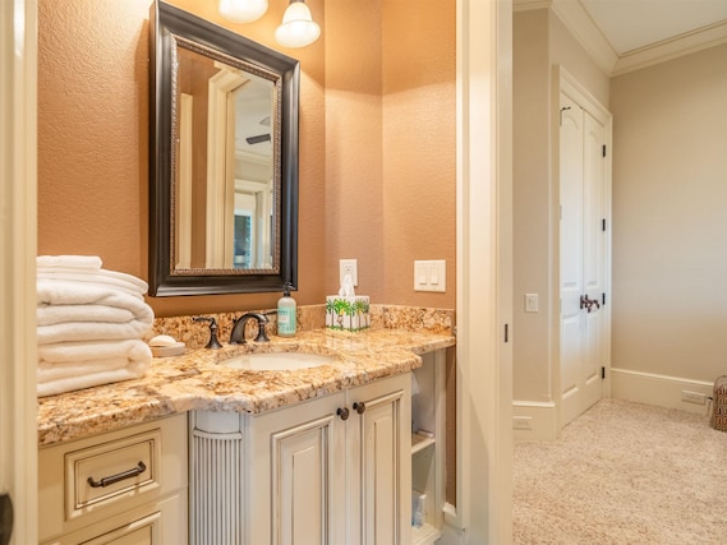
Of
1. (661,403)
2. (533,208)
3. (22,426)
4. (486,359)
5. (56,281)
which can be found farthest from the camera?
(661,403)

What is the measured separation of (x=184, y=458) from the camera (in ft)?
2.96

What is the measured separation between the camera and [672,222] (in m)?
3.41

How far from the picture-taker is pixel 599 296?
139 inches

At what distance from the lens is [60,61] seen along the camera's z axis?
3.62 feet

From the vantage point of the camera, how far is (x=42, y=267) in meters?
0.91

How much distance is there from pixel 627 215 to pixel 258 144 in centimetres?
332

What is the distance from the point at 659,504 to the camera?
6.64 ft

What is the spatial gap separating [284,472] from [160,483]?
252 millimetres

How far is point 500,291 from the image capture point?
1508 mm

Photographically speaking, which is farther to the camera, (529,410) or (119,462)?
(529,410)

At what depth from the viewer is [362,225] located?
1828 mm

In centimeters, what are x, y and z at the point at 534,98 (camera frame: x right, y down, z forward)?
(111, -113, 277)

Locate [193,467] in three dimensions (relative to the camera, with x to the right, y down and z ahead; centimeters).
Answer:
(-37, 42, 91)

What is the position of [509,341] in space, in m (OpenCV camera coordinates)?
(0.53, 0.25, 1.55)

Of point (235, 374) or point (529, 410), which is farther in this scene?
point (529, 410)

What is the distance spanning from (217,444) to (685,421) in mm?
3526

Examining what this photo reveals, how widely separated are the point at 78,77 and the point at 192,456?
1.04m

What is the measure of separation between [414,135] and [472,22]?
43 centimetres

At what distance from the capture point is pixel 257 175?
1563 mm

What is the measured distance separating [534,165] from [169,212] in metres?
2.32

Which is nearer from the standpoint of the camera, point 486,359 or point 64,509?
point 64,509

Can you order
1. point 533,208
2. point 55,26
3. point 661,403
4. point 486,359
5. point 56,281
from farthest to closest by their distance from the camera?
point 661,403
point 533,208
point 486,359
point 55,26
point 56,281
